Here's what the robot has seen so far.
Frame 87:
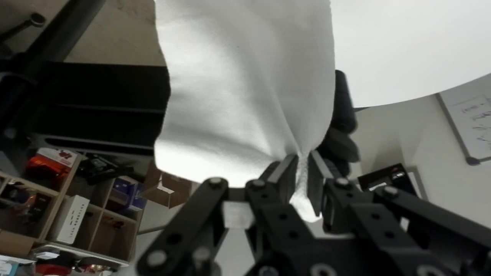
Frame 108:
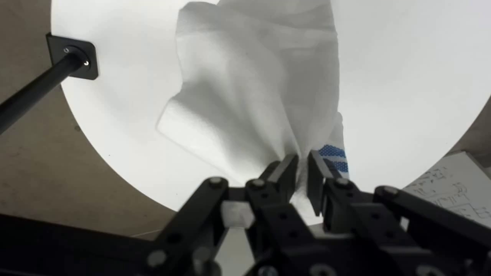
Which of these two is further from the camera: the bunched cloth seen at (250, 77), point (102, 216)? Point (102, 216).
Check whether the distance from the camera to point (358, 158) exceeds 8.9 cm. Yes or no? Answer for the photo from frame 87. Yes.
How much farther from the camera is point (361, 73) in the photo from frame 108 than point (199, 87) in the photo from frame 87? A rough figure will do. 39 cm.
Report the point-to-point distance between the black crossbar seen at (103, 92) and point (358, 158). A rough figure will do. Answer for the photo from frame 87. 20 cm.
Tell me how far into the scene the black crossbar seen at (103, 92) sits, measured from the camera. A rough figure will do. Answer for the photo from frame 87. 22 cm.
